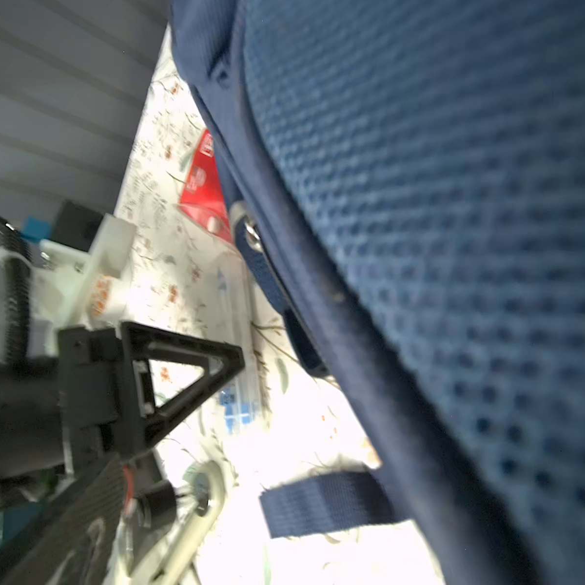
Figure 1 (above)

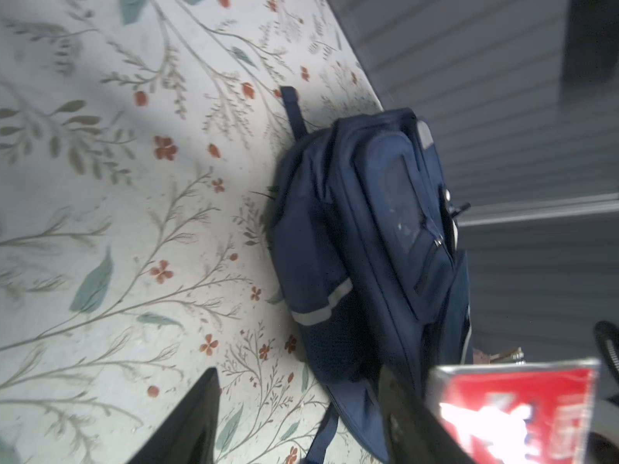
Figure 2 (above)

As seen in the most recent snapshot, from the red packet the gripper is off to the left.
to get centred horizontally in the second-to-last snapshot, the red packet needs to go right.
